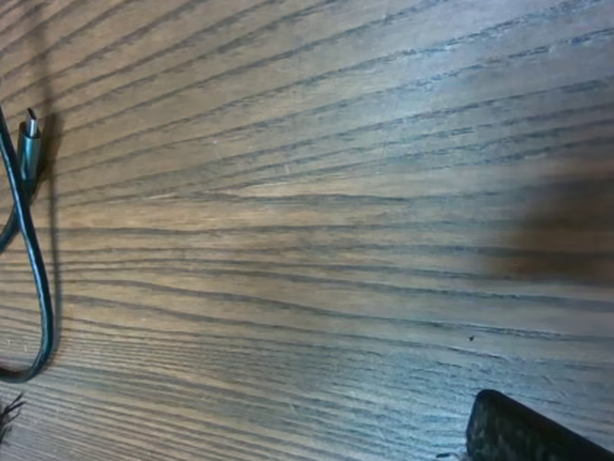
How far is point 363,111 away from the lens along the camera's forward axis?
0.433 feet

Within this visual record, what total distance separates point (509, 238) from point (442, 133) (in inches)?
1.23

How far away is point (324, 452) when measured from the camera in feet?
0.534

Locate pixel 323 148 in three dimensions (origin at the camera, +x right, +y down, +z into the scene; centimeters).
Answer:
(0.4, -2.4, 13.8)

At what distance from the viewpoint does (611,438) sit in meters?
0.129

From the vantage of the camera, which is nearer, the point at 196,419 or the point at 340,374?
the point at 340,374

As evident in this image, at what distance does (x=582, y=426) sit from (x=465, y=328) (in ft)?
0.119

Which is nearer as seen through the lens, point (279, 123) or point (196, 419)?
point (279, 123)

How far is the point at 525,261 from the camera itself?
12.6 cm

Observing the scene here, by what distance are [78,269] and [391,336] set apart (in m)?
0.130

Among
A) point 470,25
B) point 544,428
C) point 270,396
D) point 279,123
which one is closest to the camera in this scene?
point 544,428

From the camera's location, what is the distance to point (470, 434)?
100 mm

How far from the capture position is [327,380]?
0.510 feet

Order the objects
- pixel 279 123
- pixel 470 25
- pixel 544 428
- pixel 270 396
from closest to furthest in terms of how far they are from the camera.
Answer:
pixel 544 428
pixel 470 25
pixel 279 123
pixel 270 396

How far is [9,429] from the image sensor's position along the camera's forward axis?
23.9cm

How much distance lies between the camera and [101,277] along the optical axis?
0.184m

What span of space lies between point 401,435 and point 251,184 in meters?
0.091

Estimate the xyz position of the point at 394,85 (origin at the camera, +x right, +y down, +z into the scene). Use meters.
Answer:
(0.022, -0.038, 0.128)

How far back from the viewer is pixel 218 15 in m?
0.141

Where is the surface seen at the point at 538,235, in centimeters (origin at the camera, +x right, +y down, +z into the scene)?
(5.6, 0.1, 12.4)

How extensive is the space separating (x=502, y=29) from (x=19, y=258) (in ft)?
0.675

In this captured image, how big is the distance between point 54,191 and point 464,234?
0.155 m

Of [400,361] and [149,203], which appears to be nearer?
[400,361]
